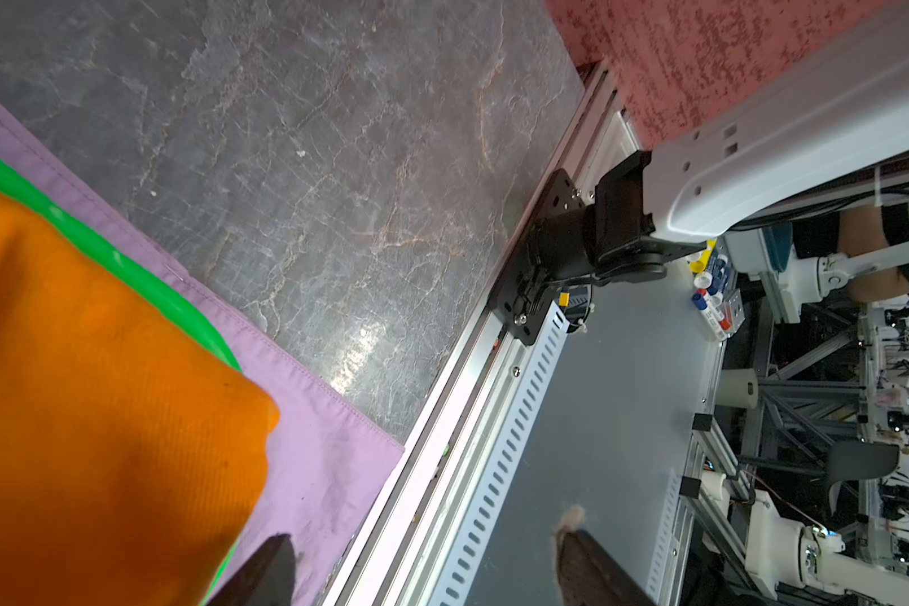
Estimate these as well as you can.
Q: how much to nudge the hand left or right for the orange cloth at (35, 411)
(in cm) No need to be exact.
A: Left by 9 cm.
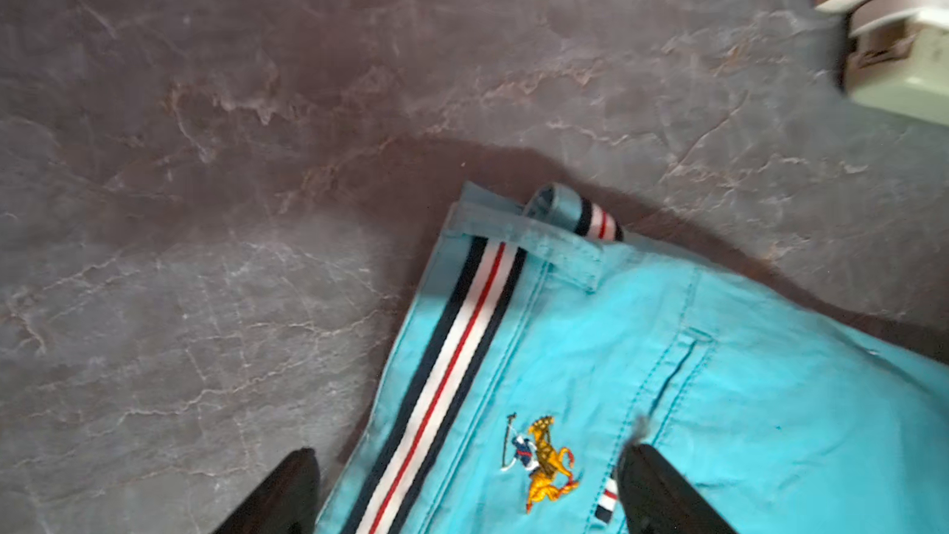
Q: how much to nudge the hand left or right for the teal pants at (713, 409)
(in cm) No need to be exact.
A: Right by 9 cm.
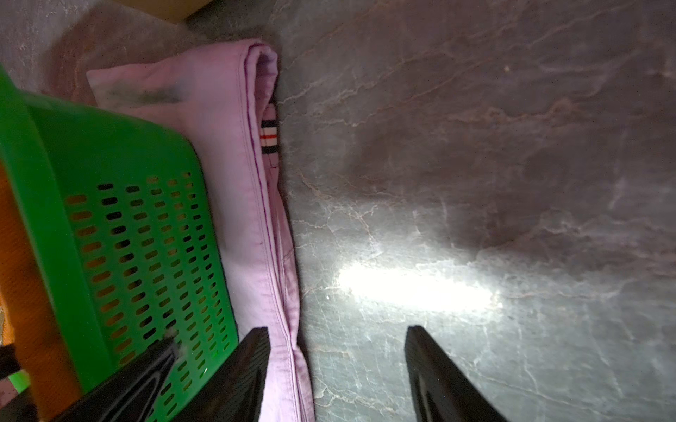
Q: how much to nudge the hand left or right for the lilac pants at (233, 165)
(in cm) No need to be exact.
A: Left by 6 cm.
